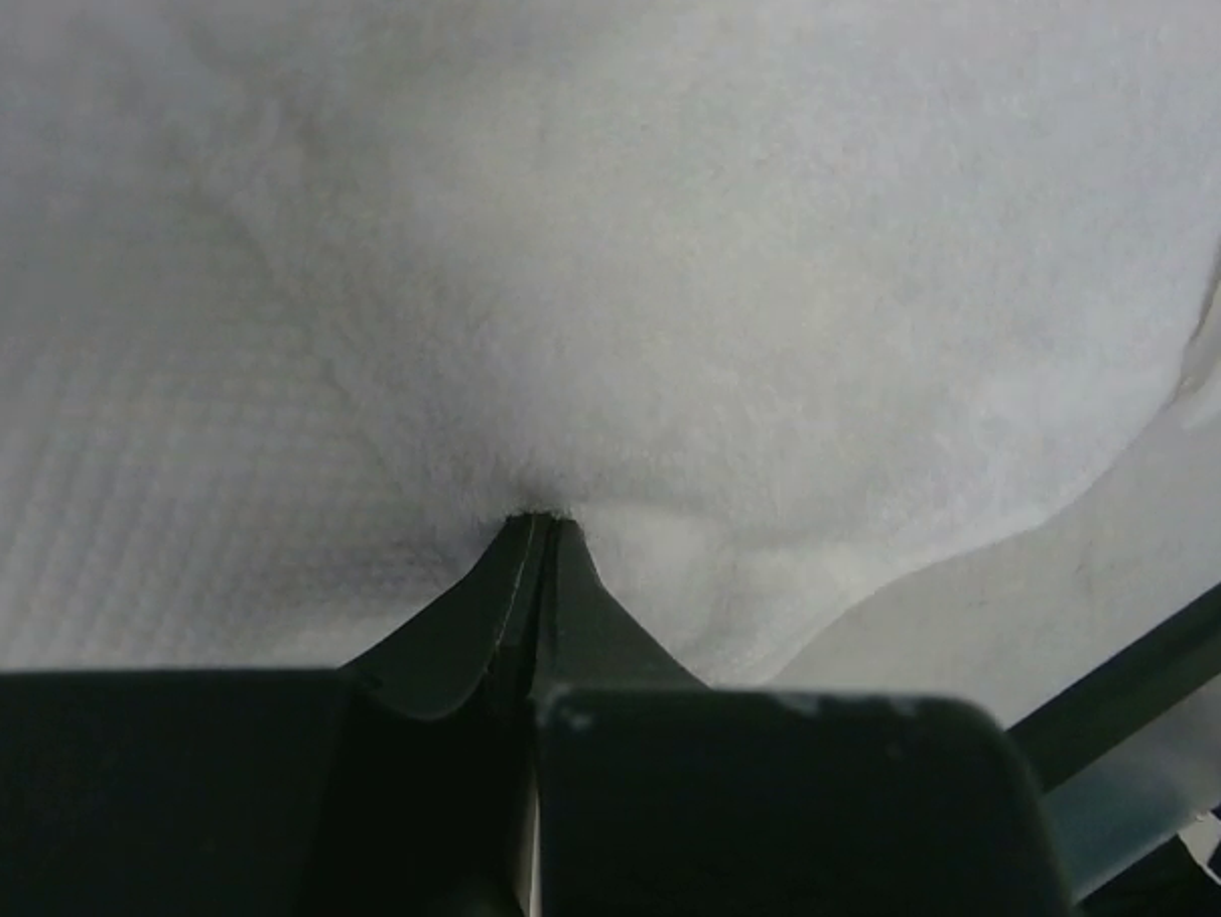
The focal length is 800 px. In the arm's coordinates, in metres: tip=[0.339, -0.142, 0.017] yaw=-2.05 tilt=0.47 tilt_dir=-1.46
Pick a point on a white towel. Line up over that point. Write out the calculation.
White towel: pixel (788, 267)
Going straight down, the gripper lands at: (536, 517)
Error right in the image ≈ 0.049 m
Error up in the image ≈ 0.044 m
Image right, in the arm's axes = (cos(yaw), sin(yaw)) = (cos(-2.05), sin(-2.05)) = (-0.461, -0.887)
Image up, in the arm's axes = (-sin(yaw), cos(yaw)) = (0.887, -0.461)
Move = error right × image right + error up × image up = 0.049 × (-0.461, -0.887) + 0.044 × (0.887, -0.461) = (0.016, -0.064) m
Goal = tip + move = (0.339, -0.142) + (0.016, -0.064) = (0.355, -0.206) m
Length of the move = √(0.016² + (-0.064)²) = 0.066 m
Already lined up (within 0.02 m)? 0.066 ≥ 0.02, so no
